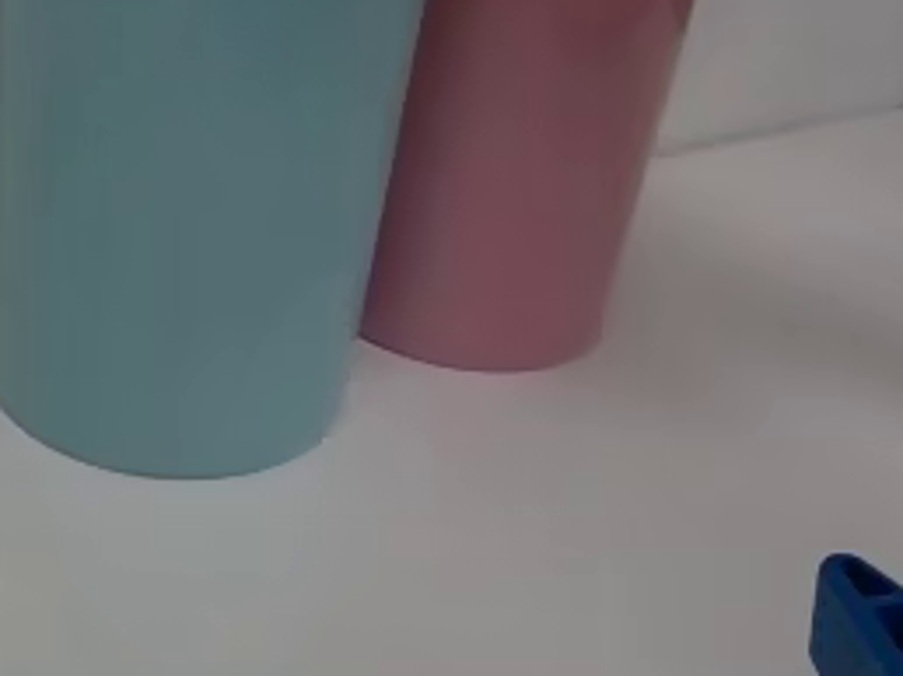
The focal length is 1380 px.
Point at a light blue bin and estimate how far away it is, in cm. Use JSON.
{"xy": [201, 85], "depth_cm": 43.6}
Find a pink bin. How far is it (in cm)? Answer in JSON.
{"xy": [558, 8], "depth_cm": 52.7}
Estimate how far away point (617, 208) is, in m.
0.589
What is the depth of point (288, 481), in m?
0.507
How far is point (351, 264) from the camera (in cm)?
50.2
